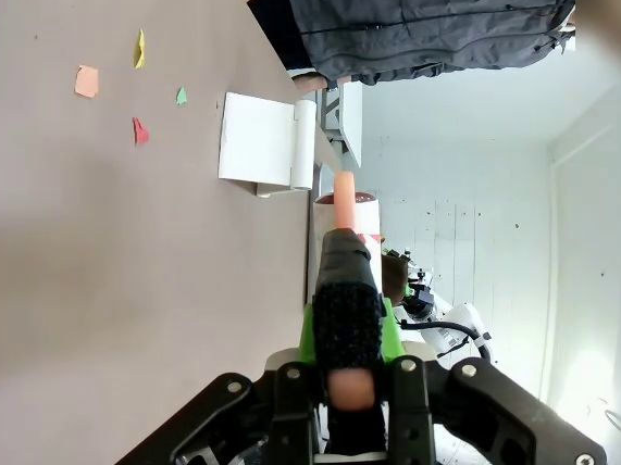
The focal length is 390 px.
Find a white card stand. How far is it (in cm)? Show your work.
Pixel: (269, 136)
Edge pixels: (221, 142), (314, 149)
Apparent size = √((314 − 221)² + (149 − 142)²) = 93 px
Physical size ≈ 10.9 cm
Distance from the camera = focal length × physical size / apparent size = 390 × 10.9 / 93 = 45.7 cm
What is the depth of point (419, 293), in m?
1.083
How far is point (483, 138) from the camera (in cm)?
435.8
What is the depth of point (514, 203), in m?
4.219
